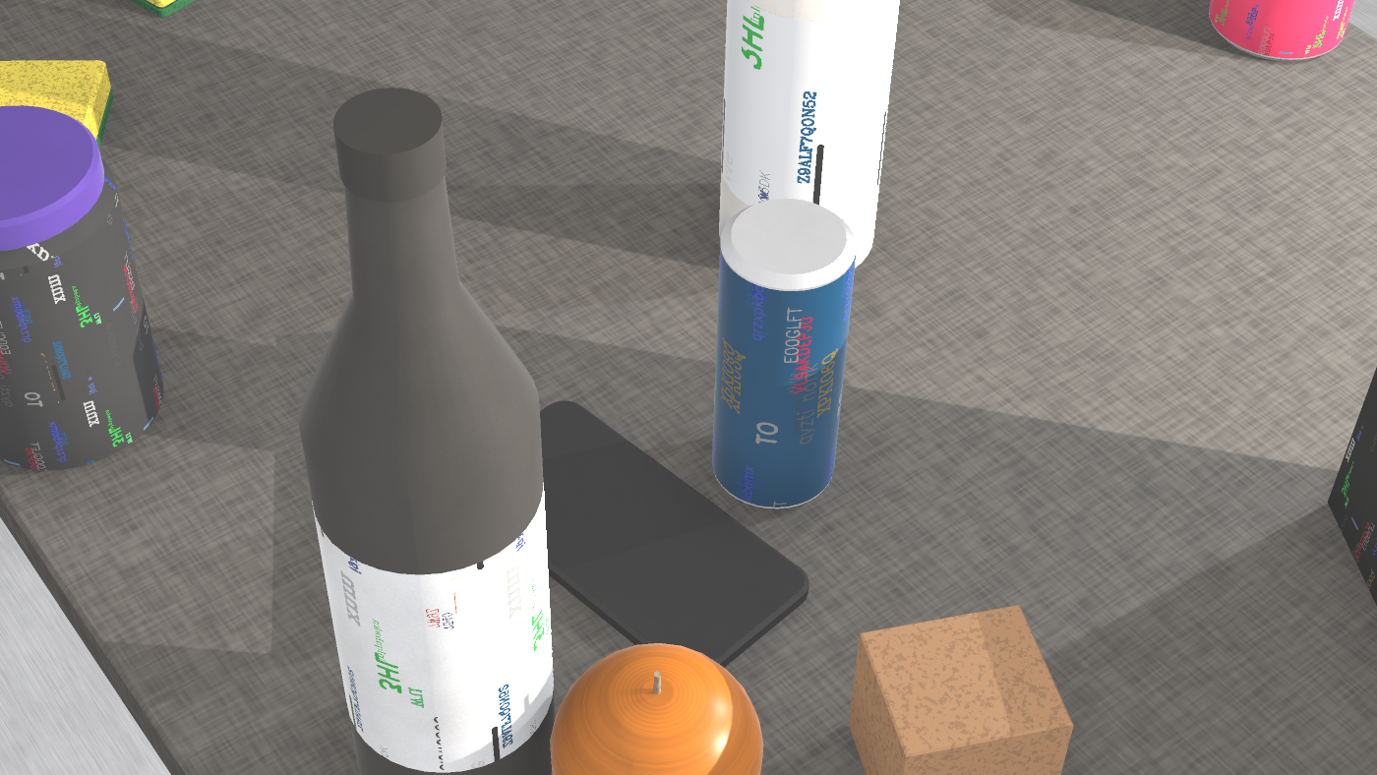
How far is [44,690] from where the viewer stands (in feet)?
6.287

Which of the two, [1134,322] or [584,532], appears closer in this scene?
[584,532]

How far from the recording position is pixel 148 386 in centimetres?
87.0

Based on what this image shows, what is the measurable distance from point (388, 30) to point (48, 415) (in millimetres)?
349

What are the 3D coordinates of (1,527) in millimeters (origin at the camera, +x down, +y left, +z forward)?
(143, 702, 2059)

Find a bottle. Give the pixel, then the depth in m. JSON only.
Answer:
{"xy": [427, 478], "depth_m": 0.611}

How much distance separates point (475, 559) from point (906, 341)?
0.348 m

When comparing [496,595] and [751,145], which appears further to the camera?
[751,145]

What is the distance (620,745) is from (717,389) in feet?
0.613

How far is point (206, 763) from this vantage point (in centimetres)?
76.5

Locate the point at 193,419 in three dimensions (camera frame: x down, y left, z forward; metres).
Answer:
(0.014, 0.219, 0.892)

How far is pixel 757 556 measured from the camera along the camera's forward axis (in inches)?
32.71

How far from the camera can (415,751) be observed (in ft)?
2.326

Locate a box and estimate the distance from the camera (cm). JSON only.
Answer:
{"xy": [958, 699], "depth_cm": 72.0}

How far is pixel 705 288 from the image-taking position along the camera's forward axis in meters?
0.958

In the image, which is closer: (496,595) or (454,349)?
(454,349)

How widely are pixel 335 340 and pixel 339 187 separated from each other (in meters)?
0.410

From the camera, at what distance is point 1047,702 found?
720mm

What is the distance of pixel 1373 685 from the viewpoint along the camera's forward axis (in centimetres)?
80.0
